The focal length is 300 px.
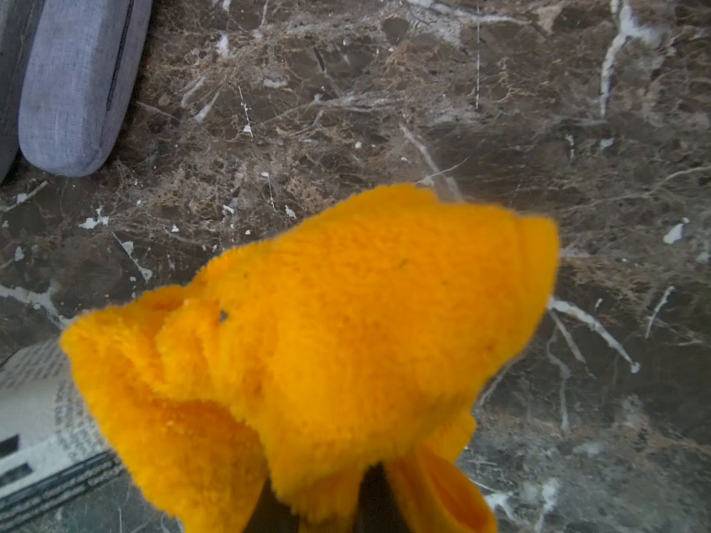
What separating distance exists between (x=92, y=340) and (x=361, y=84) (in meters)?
0.18

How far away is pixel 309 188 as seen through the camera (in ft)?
0.60

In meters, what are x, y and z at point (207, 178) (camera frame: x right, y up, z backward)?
(-0.099, 0.055, -0.189)

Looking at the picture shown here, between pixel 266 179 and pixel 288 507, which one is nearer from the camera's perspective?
pixel 288 507

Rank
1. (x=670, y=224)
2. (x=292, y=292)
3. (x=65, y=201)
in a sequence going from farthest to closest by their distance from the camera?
(x=65, y=201), (x=670, y=224), (x=292, y=292)

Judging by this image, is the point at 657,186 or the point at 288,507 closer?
the point at 288,507

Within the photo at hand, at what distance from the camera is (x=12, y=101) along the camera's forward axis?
184 mm

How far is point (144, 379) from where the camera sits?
0.243 feet

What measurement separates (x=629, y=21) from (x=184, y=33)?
271mm

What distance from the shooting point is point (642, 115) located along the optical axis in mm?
175

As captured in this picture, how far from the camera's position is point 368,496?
63 mm

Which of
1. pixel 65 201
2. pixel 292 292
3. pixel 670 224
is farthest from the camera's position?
pixel 65 201

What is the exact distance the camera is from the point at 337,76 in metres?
0.19

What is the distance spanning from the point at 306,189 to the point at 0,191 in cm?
23.9

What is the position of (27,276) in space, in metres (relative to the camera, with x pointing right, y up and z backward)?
(-0.240, -0.006, -0.195)

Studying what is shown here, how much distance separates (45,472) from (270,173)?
15.9cm

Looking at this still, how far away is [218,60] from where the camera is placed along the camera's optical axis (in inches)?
7.60

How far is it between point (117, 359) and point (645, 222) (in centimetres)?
24.0

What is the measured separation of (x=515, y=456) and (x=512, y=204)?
0.13 m

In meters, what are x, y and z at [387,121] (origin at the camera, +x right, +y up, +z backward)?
(0.018, 0.082, -0.184)

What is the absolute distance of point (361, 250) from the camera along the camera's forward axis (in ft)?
0.22

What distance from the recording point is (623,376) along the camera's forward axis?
16.9 cm

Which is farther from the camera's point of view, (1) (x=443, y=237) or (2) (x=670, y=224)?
(2) (x=670, y=224)
